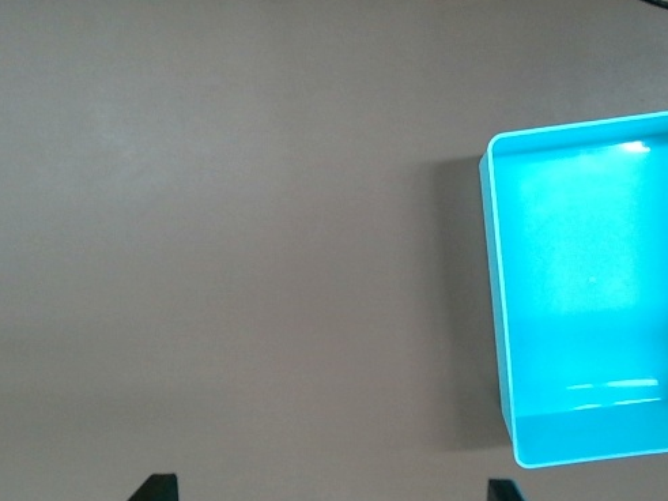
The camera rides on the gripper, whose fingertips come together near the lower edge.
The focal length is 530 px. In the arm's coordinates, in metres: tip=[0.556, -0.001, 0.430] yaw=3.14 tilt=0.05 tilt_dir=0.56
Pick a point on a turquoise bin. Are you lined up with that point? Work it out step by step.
Turquoise bin: pixel (497, 309)
Going straight down, the gripper lands at: (374, 296)
Offset right in the picture ≈ 0.128 m
Offset up in the picture ≈ -0.010 m
Picture right, in the arm's axes = (cos(yaw), sin(yaw)) = (cos(3.14), sin(3.14)) = (-1.000, 0.002)
Picture up, in the arm's axes = (-sin(yaw), cos(yaw)) = (-0.002, -1.000)
Move = offset right · picture right + offset up · picture up = 0.128 · (-1.000, 0.002) + (-0.010) · (-0.002, -1.000) = (-0.128, 0.010) m
New position = tip + move = (0.556, -0.001) + (-0.128, 0.010) = (0.428, 0.009) m
Length of the move = √((-0.128)² + 0.010²) = 0.128 m
Lined up (within 0.02 m)? 0.128 ≥ 0.02, so no
